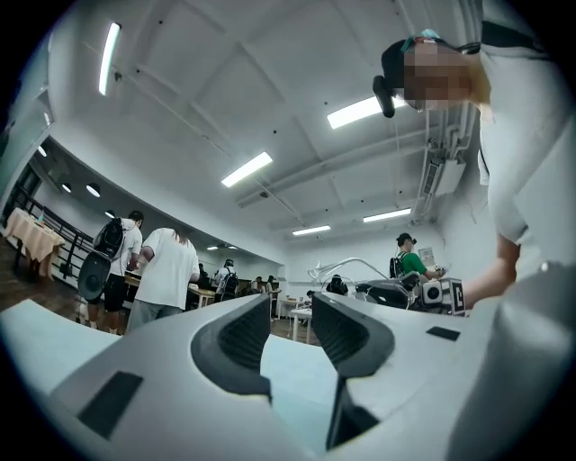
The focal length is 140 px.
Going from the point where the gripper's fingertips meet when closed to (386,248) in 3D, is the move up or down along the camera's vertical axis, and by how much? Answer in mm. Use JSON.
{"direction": "down", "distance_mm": 616}

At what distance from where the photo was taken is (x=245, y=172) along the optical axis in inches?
84.49

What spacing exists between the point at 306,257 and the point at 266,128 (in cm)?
458.2

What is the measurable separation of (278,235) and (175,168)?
13.369 ft

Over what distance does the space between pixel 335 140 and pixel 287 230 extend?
11.631 feet

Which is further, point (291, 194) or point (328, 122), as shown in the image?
point (291, 194)

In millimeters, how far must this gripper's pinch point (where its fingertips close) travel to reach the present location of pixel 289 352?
707

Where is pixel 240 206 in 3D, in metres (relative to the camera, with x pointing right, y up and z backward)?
(-1.503, 0.667, -3.935)

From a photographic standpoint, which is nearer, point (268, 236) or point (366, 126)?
point (366, 126)

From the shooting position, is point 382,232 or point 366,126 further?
point 382,232

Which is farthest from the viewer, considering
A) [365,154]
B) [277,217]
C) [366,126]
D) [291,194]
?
[277,217]

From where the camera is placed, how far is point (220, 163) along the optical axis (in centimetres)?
286.5

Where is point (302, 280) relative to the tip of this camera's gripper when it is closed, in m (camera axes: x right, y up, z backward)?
(0.464, -1.966, -4.996)

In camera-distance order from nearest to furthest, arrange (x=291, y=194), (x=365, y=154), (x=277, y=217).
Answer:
(x=365, y=154) < (x=291, y=194) < (x=277, y=217)

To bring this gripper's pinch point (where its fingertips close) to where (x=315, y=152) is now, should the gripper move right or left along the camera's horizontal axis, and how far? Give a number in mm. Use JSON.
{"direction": "right", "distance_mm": 501}

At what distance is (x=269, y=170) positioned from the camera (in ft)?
10.04

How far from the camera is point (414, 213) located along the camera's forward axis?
360.4 cm

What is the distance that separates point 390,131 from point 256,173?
3.00 meters

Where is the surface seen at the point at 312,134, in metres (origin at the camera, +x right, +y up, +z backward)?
(0.410, 1.758, -2.231)

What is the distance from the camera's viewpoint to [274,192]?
3392 mm

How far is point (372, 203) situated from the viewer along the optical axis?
3.72m

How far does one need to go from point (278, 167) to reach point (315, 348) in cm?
317.9

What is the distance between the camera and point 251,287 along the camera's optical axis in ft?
15.54

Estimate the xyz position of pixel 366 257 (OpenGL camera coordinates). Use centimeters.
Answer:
(265.7, -102.4, -436.0)

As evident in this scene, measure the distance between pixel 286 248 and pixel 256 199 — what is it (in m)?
2.87

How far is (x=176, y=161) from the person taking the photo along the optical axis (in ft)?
7.97

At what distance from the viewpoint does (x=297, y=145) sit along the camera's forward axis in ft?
8.10
